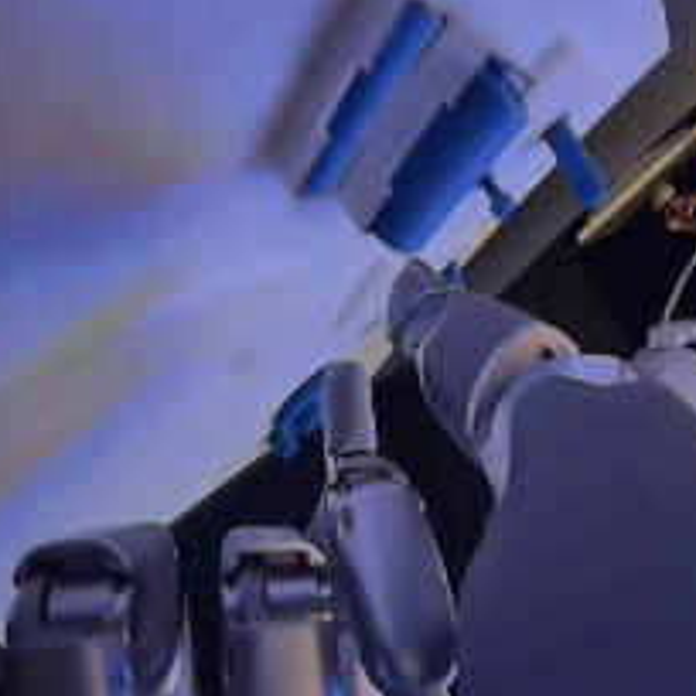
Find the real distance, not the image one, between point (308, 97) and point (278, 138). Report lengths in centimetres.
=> 1.4 centimetres
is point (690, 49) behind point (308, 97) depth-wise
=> yes
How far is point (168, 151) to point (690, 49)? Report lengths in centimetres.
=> 40.3 centimetres
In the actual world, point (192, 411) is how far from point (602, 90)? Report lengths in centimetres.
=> 27.0 centimetres
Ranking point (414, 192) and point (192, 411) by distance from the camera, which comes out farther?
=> point (192, 411)
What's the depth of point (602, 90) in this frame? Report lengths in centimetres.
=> 24.2 centimetres
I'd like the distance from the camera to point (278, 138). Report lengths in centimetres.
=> 12.4 centimetres
